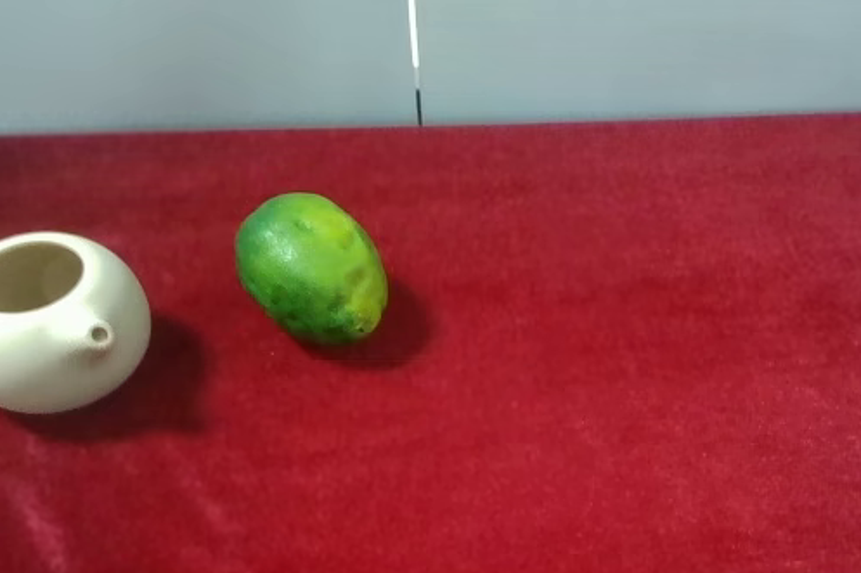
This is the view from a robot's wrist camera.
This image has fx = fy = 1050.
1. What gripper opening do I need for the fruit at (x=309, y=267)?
8 cm
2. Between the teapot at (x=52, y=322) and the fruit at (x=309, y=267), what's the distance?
11 cm
